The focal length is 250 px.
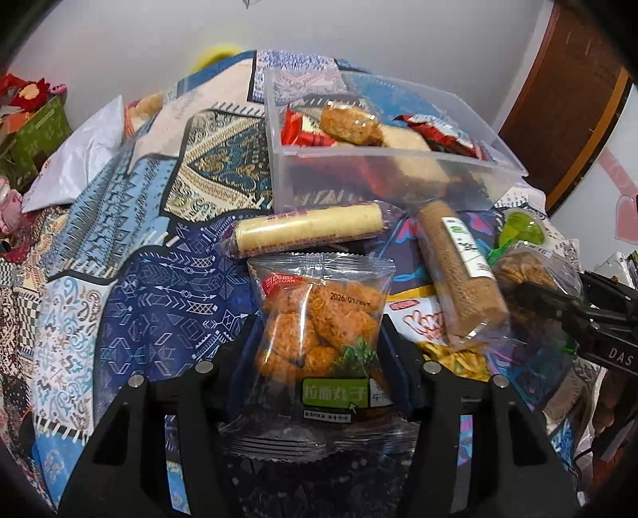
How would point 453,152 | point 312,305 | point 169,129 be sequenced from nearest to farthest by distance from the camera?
point 312,305
point 453,152
point 169,129

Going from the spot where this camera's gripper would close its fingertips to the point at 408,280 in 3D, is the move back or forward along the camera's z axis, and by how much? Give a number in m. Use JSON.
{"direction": "forward", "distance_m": 0.033}

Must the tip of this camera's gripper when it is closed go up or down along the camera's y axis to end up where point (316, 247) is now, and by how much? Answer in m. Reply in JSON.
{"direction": "up", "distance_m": 0.041}

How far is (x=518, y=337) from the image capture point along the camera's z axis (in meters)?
0.130

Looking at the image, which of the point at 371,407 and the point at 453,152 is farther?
the point at 453,152

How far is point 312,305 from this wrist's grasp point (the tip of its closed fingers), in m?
0.032

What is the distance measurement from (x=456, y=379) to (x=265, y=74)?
27.3 centimetres

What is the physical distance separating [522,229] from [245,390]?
0.825 ft

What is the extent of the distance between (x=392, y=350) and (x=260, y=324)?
0.055m

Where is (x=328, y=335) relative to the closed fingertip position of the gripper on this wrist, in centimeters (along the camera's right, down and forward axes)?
(0.4, -0.4, -3.6)

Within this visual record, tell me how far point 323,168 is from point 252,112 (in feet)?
0.723

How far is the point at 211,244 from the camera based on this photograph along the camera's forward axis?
174 mm

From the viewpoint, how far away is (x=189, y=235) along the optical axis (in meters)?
0.176

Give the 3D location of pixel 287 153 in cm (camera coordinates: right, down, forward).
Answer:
(-1.8, -5.7, 12.6)

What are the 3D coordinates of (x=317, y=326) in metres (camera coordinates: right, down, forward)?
(-0.001, 0.028, 0.097)

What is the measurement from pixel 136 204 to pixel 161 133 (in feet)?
0.397

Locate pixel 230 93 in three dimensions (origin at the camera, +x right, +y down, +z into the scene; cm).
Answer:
(-13.1, -24.0, 28.2)

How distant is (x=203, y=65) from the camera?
824 millimetres

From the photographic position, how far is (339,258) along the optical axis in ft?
0.398

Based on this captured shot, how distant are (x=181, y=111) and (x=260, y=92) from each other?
0.391 feet

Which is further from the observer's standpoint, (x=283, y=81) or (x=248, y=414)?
(x=283, y=81)

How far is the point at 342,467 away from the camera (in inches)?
3.40

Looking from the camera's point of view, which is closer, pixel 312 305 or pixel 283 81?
pixel 312 305

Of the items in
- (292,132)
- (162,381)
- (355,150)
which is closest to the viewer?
(162,381)

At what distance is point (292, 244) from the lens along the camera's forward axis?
142mm

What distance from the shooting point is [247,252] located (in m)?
0.138

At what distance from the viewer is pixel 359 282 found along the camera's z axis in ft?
0.366
